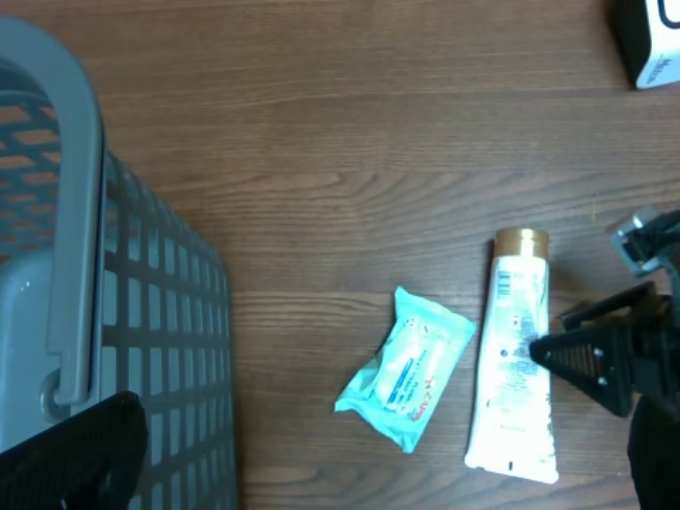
Which is the closer of the two, the spot at (6, 391) or the spot at (67, 51)? Reply in plain English.
=> It's the spot at (67, 51).
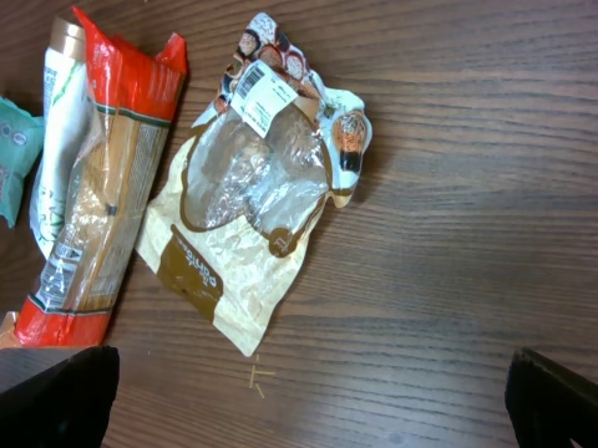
Which is the closer of the two, the spot at (370, 264) or the spot at (70, 422)? Reply in plain English.
=> It's the spot at (70, 422).
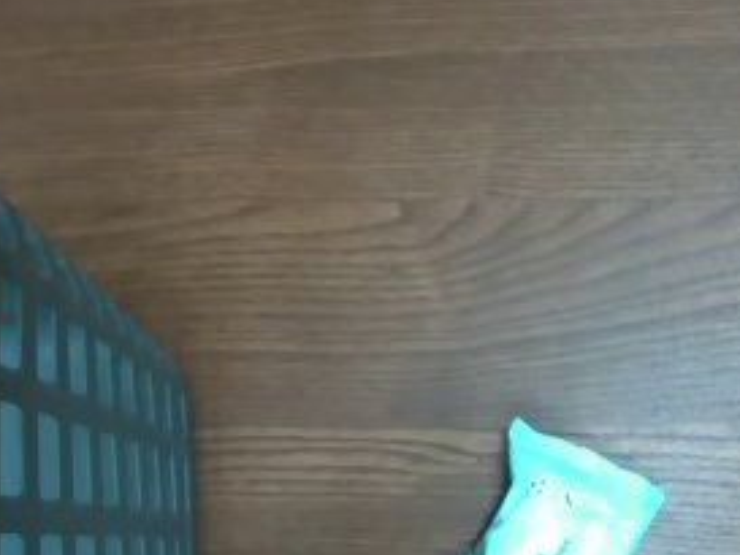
Which is the closer of the two, the spot at (115, 450) or the spot at (280, 502)? Reply in plain English.
=> It's the spot at (115, 450).
